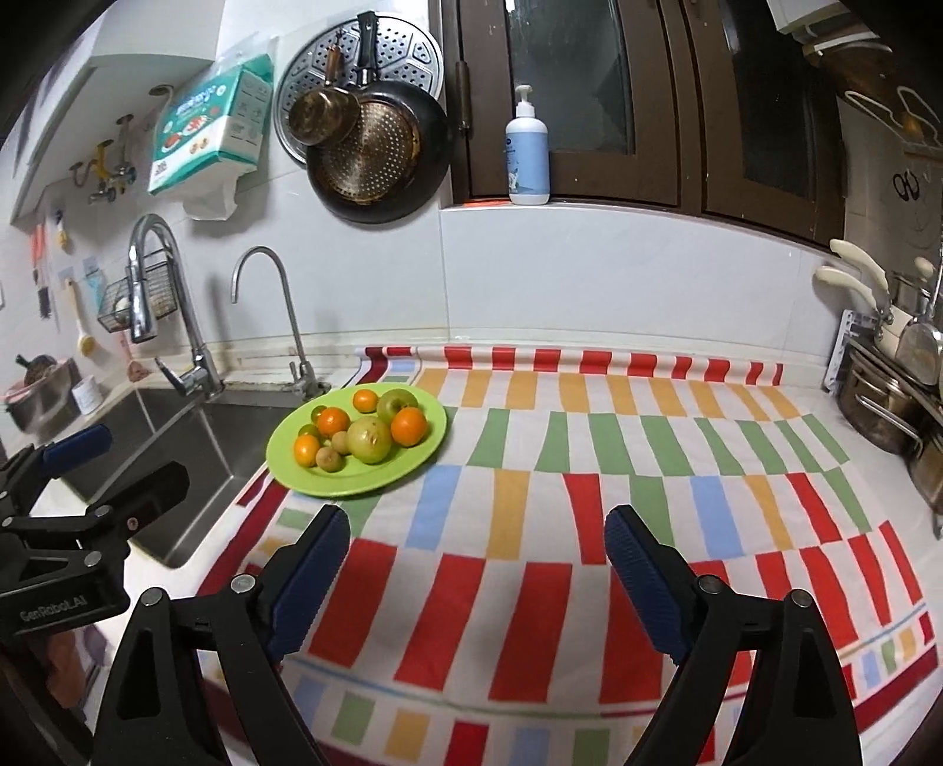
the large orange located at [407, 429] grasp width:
1.5 inches
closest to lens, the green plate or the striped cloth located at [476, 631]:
the striped cloth
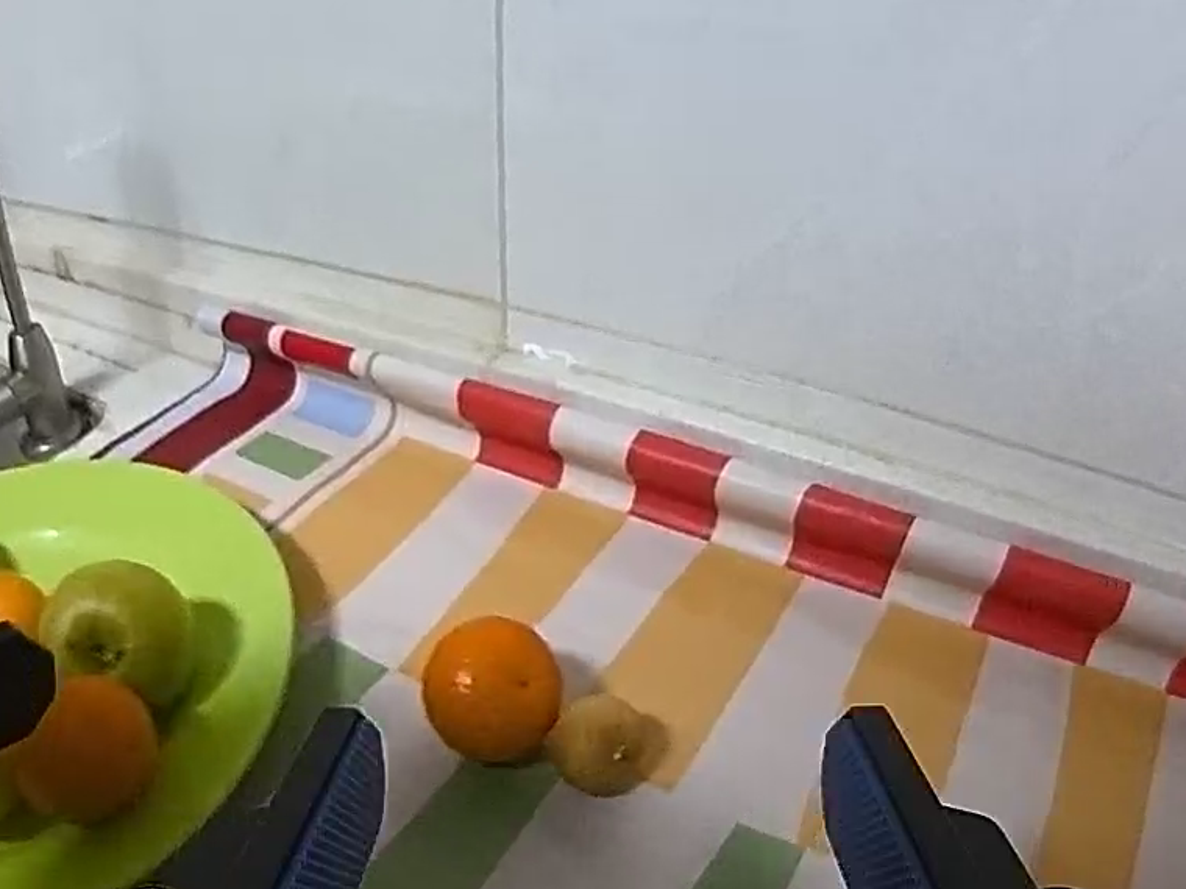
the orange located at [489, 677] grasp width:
1.5 inches
